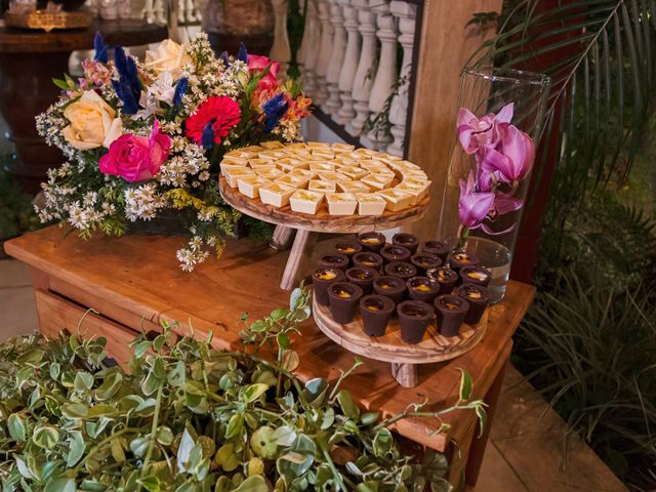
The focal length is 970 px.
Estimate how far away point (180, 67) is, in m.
1.401
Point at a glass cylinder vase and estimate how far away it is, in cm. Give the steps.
Location: (464, 163)
Opposite edges: (491, 300), (503, 69)
Span in the image = √((503 − 491)² + (300 − 69)²) = 231 px
True span ≈ 30.0 cm
Distance = focal length × true span ÷ span in the image = 970 × 30.0 ÷ 231 = 126.0 cm
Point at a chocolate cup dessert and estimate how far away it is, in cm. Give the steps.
Location: (414, 320)
Opposite edges: (410, 342), (417, 300)
Span in the image = √((417 − 410)² + (342 − 300)²) = 43 px
True span ≈ 4.7 cm
Distance = focal length × true span ÷ span in the image = 970 × 4.7 ÷ 43 = 106.0 cm
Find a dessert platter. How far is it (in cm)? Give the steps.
Location: (322, 191)
Opposite edges: (219, 189), (428, 195)
Span in the image = √((428 − 219)² + (195 − 189)²) = 209 px
True span ≈ 26.7 cm
Distance = focal length × true span ÷ span in the image = 970 × 26.7 ÷ 209 = 123.9 cm
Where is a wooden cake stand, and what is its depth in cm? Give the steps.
Location: (311, 226)
Opposite edges: (224, 199), (417, 219)
Span in the image = √((417 − 224)² + (219 − 199)²) = 194 px
True span ≈ 23.9 cm
Distance = focal length × true span ÷ span in the image = 970 × 23.9 ÷ 194 = 119.5 cm
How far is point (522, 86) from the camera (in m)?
1.230
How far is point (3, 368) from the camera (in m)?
1.159
